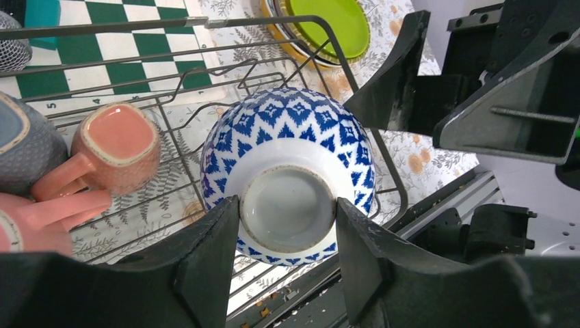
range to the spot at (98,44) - 31 cm
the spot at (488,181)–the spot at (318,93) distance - 67 cm
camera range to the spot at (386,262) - 7 cm
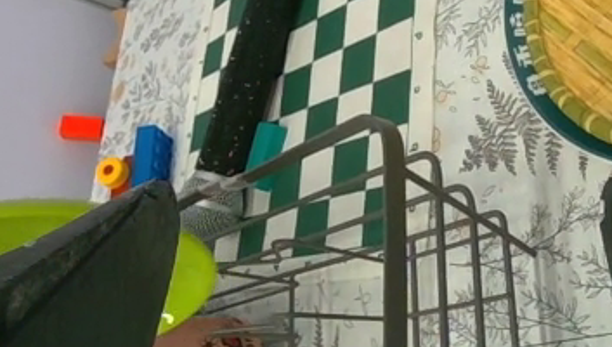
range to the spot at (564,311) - 34 cm
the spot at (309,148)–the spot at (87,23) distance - 77 cm
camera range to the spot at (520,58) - 35 cm
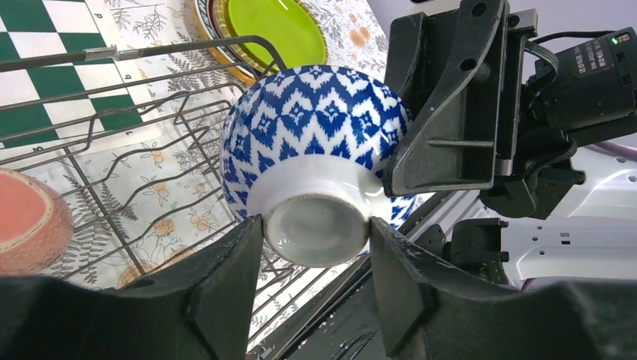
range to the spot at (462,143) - 16 cm
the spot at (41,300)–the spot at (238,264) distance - 7 cm
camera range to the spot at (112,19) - 36 cm
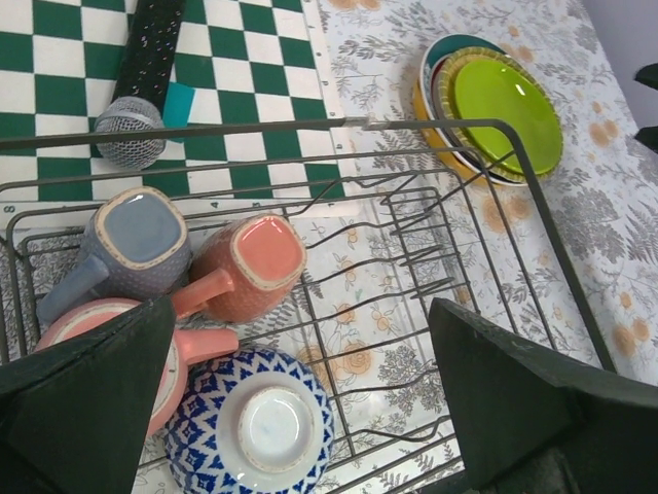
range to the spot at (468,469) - 12 cm
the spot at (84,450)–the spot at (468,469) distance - 9 cm
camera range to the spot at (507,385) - 9 cm
